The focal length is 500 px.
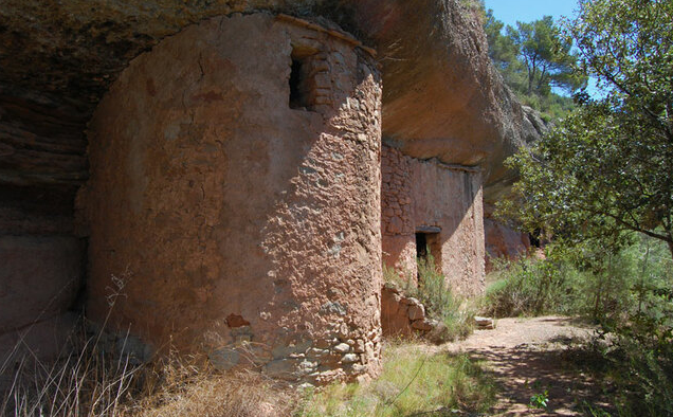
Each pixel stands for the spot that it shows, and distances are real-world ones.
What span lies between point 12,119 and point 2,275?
159 centimetres

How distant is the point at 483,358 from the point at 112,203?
4355 mm

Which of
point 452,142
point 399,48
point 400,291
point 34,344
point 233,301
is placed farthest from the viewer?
point 452,142

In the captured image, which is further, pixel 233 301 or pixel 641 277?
pixel 641 277

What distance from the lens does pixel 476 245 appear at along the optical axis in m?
9.79

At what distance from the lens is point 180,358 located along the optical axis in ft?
13.2

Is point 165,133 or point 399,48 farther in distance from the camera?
point 399,48

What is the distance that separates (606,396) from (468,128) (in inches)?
213

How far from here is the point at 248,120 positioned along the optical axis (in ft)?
13.7

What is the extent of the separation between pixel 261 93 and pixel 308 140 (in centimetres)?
55

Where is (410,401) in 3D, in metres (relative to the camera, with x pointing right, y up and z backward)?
(0.59, -1.56, -4.07)

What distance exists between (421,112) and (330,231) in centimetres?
380

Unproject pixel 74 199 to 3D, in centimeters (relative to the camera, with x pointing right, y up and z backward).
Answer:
(-290, 10, -559)

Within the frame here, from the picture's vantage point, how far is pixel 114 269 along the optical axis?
4881 mm

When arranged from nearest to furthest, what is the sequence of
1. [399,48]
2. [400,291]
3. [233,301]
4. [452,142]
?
[233,301] < [399,48] < [400,291] < [452,142]

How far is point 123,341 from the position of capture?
4615mm

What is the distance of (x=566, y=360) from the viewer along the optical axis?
544 centimetres

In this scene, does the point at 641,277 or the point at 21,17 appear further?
the point at 641,277

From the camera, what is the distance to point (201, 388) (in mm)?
3638

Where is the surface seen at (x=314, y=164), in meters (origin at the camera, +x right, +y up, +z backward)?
(-0.19, 0.38, -4.33)

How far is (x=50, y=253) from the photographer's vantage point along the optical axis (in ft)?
16.9

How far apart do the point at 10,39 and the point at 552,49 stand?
5.52 meters

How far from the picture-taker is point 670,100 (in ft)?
14.3
